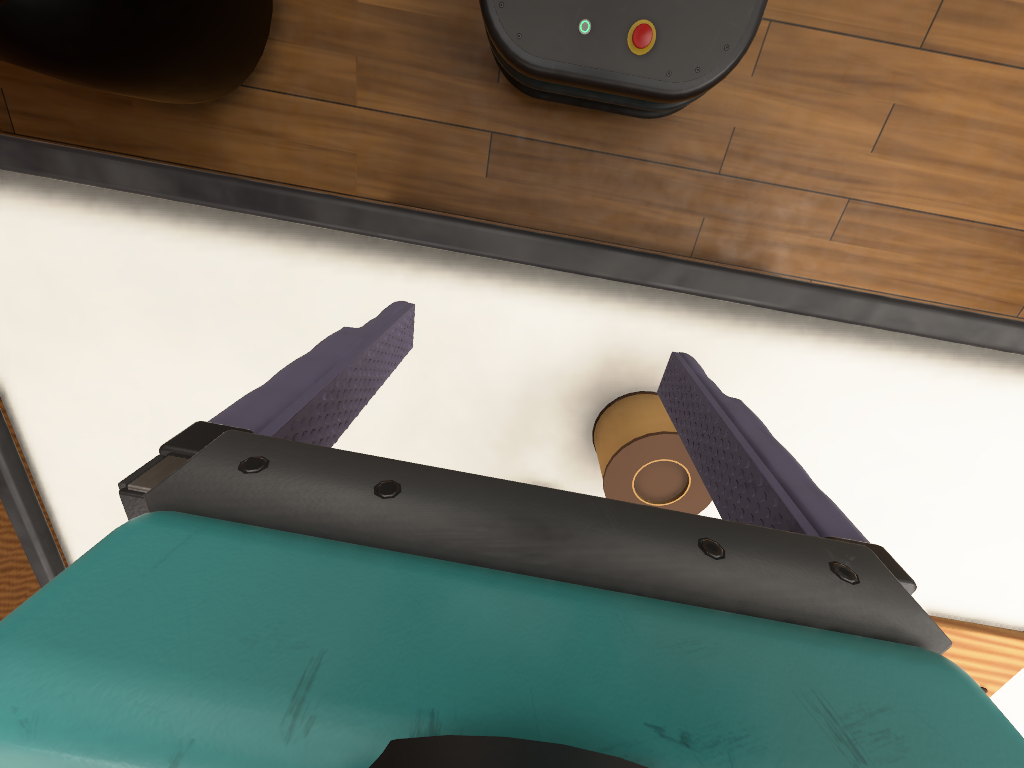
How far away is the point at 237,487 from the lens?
0.220 ft

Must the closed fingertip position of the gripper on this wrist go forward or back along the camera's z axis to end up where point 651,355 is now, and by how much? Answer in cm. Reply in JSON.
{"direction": "forward", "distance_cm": 7.7}

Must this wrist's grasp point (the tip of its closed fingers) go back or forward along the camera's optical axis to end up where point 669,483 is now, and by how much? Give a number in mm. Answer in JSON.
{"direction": "forward", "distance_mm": 52}

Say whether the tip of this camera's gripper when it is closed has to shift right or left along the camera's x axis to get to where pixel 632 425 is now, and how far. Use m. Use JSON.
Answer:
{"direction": "right", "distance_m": 0.064}

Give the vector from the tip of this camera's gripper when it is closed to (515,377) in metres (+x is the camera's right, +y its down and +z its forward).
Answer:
(-0.011, 0.013, 0.090)

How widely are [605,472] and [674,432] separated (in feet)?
0.16

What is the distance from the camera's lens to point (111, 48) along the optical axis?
2.285ft

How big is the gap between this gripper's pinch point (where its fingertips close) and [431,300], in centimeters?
10.6

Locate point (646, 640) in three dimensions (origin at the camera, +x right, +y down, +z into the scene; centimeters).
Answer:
(1.8, 3.4, 5.4)

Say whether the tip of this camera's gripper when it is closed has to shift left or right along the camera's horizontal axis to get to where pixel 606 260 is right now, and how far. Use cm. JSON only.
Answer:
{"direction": "right", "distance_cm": 4.3}

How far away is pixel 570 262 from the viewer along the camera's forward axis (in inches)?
9.75

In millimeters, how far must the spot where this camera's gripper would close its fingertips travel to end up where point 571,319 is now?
80

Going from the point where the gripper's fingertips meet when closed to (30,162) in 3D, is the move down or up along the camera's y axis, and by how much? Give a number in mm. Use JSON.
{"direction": "up", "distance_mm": 115}

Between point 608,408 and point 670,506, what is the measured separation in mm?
78

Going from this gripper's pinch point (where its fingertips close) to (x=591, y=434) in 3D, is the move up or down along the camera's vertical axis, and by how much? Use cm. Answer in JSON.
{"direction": "down", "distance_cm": 5.7}

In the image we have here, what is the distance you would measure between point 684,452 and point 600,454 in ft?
0.18

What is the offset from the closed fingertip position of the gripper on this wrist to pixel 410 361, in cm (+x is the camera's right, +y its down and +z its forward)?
(-8.8, 0.1, 9.0)

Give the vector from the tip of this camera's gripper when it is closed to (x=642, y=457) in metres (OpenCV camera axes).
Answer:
(0.066, 0.063, 0.042)

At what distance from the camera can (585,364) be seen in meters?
0.29

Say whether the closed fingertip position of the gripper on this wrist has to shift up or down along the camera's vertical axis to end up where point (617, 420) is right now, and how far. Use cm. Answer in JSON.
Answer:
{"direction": "down", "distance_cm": 4.3}
